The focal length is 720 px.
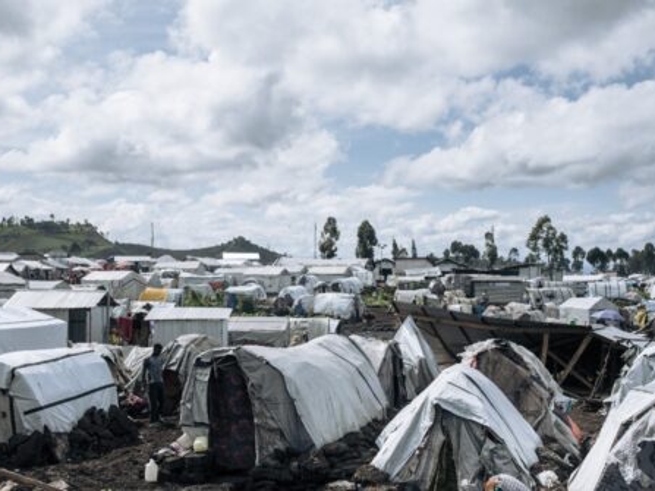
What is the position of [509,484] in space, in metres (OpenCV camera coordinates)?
(2.64, 3.48, 10.43)

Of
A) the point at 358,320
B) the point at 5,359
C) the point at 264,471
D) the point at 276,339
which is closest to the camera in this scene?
the point at 264,471

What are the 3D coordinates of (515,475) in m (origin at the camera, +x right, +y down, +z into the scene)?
(3.14, 3.85, 11.98)

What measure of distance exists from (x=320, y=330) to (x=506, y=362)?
16.4 m

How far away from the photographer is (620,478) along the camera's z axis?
34.8ft

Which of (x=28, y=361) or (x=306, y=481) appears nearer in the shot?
(x=306, y=481)

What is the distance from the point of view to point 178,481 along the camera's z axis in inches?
545

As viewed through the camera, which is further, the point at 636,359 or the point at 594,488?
the point at 636,359

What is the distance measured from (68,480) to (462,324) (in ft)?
51.8

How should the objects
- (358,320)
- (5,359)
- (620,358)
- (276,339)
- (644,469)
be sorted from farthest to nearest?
(358,320) → (276,339) → (620,358) → (5,359) → (644,469)

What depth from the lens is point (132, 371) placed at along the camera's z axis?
914 inches

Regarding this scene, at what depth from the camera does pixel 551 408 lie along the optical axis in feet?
53.9

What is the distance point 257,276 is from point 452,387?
60.5 metres

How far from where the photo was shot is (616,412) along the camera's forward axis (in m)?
12.2

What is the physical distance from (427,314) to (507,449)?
14.7 m

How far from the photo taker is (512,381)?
1724cm

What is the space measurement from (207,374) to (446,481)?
5.27 metres

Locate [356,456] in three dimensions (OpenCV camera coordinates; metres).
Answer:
(0.60, 4.30, 14.63)

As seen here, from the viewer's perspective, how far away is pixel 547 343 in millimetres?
23764

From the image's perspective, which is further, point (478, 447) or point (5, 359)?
point (5, 359)

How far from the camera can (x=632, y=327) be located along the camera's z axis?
44.3 m

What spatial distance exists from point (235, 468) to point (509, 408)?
18.3 feet

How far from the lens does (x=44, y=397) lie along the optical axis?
1584cm
